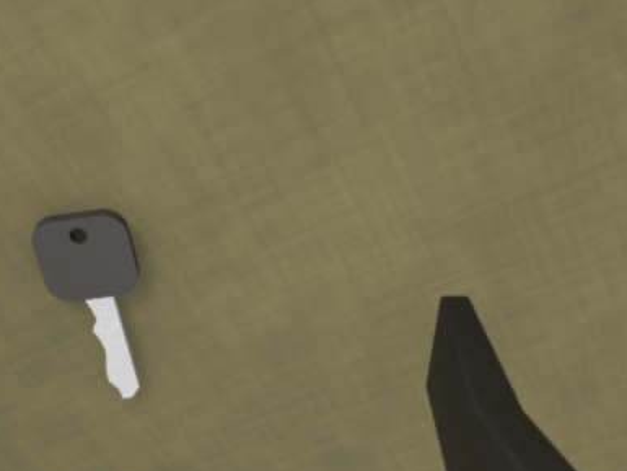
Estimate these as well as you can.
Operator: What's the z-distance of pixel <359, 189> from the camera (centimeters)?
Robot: 19.1 cm
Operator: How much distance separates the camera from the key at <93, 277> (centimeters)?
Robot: 19.4 cm
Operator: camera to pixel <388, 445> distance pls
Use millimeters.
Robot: 232 mm
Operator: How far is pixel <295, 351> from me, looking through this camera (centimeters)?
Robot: 21.3 cm
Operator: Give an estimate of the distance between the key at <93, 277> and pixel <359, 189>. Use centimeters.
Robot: 6.3 cm
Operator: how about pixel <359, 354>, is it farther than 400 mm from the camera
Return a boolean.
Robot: false
